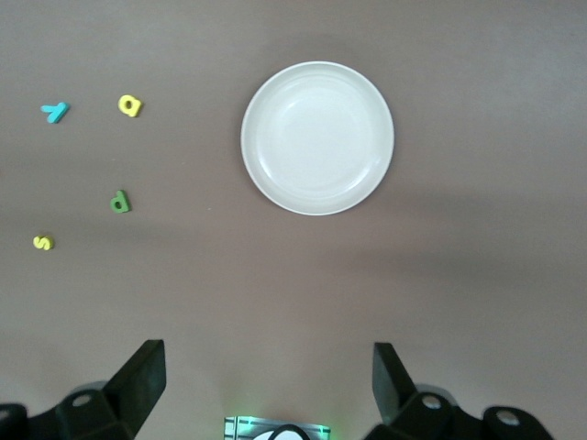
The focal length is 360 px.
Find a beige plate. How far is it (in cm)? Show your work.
Location: (317, 138)
Endpoints: (240, 138), (394, 138)
Apparent size = 394 - 240 = 154 px
Actual size ≈ 20.1 cm
Depth = focal length · actual size / apparent size = 360 · 20.1 / 154 = 47.0 cm
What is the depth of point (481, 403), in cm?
61.9
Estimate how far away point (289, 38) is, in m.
0.447
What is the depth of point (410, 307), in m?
0.563
